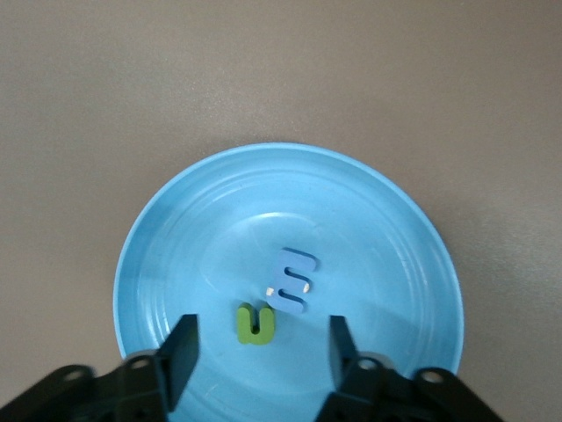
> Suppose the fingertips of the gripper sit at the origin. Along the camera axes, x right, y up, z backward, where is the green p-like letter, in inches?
[-0.2, -0.5, -1.8]
